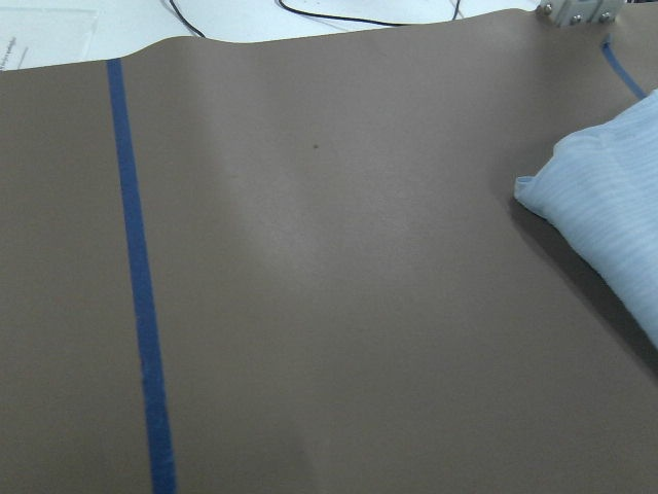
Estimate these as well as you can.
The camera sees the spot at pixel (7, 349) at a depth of 232mm.
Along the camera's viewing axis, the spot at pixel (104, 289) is 254mm out.
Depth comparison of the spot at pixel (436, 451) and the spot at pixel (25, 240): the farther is the spot at pixel (25, 240).
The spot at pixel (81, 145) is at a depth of 304mm.
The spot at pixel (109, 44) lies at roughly 515mm from the camera.
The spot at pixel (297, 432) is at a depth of 226mm.
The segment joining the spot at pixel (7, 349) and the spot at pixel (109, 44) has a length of 399mm.
